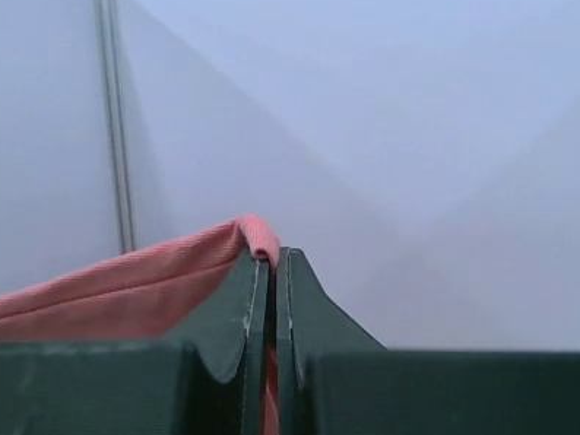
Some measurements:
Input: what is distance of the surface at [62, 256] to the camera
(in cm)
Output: It's roughly 112.2 centimetres from the lens.
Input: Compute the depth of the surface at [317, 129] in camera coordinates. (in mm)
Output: It's roughly 995 millimetres from the lens.
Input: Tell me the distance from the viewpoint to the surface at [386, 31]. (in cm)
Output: The surface at [386, 31] sits about 90.0 centimetres away.
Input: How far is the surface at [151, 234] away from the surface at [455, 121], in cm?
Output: Just about 68.4 centimetres.
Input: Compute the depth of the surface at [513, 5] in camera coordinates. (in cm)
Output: The camera is 80.4 centimetres from the surface at [513, 5].
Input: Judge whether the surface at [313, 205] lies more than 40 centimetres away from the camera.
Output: Yes.
